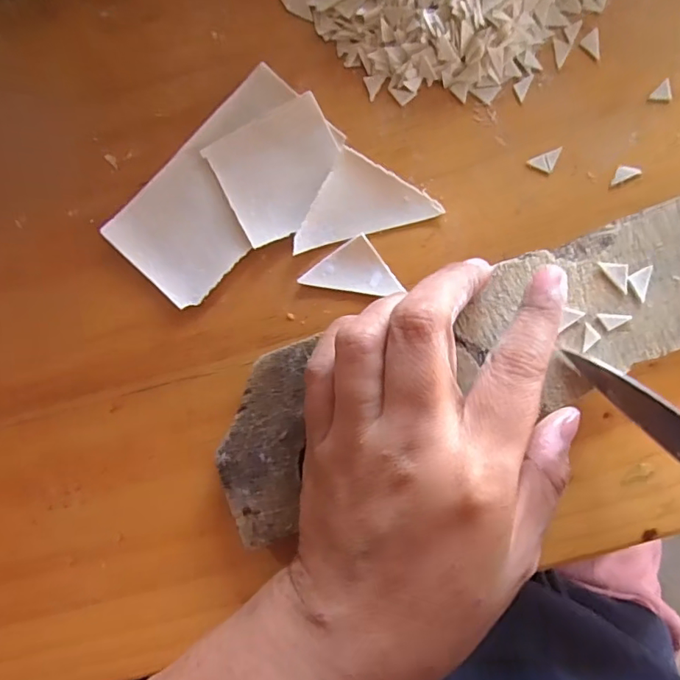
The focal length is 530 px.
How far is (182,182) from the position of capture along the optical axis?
0.725ft

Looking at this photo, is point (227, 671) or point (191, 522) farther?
point (191, 522)

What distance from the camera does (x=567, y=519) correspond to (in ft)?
0.698

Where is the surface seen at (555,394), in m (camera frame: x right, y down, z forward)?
(0.084, 0.021, 0.204)

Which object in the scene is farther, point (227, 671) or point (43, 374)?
point (43, 374)

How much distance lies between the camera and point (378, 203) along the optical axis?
0.219m

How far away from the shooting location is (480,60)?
0.713 feet

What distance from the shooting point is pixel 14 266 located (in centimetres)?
22.1

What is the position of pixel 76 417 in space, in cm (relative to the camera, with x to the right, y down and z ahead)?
(-11.1, 3.3, 22.3)

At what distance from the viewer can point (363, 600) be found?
16.5 cm

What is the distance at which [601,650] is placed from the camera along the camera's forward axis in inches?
9.97

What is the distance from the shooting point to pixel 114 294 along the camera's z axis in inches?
8.73

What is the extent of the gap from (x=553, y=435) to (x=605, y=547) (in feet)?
0.206

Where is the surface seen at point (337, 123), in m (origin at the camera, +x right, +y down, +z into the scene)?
(-0.001, -0.091, 0.222)

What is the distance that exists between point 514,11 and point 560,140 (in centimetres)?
5.6

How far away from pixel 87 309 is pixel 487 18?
204 mm

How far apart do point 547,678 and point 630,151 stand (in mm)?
229

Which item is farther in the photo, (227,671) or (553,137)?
(553,137)

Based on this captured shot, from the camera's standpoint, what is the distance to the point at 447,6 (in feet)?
0.690

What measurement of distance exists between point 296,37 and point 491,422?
0.179m

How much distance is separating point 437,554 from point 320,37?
8.14 inches
